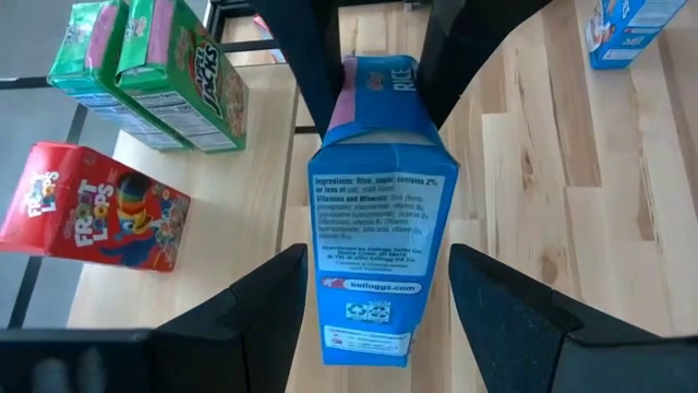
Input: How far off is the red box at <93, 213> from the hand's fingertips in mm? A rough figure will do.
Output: 227 mm
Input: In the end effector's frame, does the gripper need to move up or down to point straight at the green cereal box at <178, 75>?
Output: up
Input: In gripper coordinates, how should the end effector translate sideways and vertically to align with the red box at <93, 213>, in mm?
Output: 187 mm to the left, 35 mm down
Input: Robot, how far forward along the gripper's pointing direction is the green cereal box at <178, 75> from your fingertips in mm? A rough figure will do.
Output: 166 mm
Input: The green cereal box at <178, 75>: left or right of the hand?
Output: left
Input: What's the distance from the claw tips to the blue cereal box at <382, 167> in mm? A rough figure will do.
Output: 31 mm
